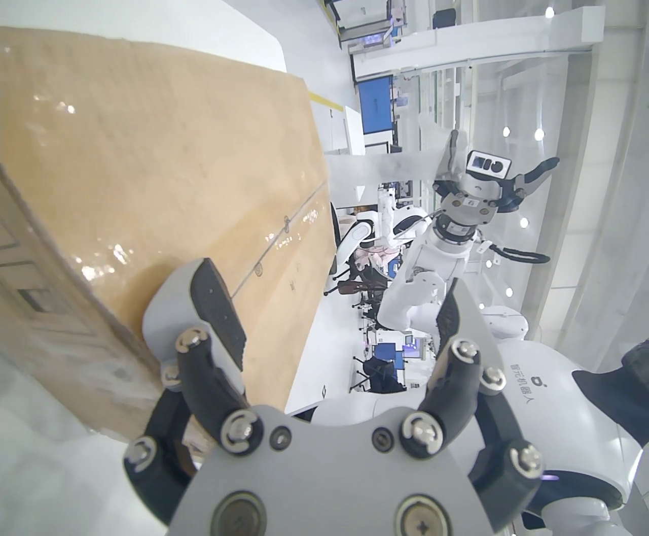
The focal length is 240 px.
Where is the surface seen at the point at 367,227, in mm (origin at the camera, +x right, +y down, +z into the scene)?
(315, -352, 2106)

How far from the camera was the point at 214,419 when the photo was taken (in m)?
0.063

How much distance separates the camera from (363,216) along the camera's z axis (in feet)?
7.275

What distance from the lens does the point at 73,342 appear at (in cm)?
9.0

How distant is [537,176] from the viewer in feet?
0.899

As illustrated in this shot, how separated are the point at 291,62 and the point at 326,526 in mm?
3149

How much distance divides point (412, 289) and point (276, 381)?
0.365 metres

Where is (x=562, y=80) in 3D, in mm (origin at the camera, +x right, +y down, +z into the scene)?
(3940, -3205, 3661)

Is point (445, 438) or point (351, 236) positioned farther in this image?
point (351, 236)

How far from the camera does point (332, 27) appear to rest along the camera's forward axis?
3957 millimetres

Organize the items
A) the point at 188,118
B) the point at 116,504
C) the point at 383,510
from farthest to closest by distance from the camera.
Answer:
the point at 116,504, the point at 188,118, the point at 383,510

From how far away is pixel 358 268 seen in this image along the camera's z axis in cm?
291.7

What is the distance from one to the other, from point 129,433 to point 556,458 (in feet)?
1.759

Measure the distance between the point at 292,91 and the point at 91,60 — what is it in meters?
0.205

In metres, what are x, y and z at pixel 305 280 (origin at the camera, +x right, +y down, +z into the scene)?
(-0.027, 0.014, 0.264)

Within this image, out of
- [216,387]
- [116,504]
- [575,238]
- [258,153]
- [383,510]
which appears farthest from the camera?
[575,238]

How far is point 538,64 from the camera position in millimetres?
3965

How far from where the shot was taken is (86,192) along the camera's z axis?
6.9cm

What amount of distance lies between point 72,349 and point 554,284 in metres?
6.700

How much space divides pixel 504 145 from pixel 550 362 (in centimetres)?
665.9

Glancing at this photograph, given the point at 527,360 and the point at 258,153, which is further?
the point at 527,360

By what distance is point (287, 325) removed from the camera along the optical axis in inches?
8.37

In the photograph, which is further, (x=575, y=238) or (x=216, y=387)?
(x=575, y=238)
